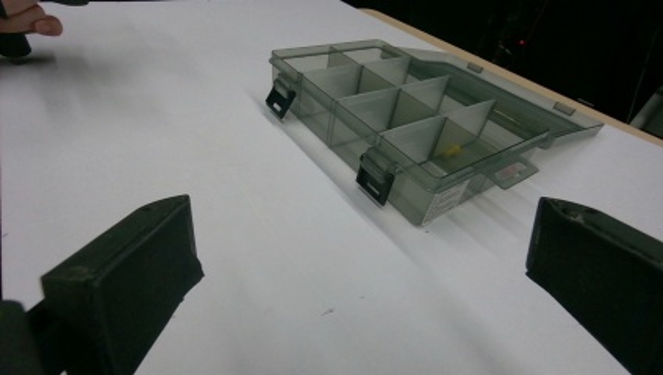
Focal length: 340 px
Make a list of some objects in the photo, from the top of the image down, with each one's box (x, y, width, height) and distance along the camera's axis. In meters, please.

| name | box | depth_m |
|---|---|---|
| clear plastic compartment box | [267, 41, 335, 184] | 0.238 |
| small yellow object | [441, 144, 22, 14] | 0.243 |

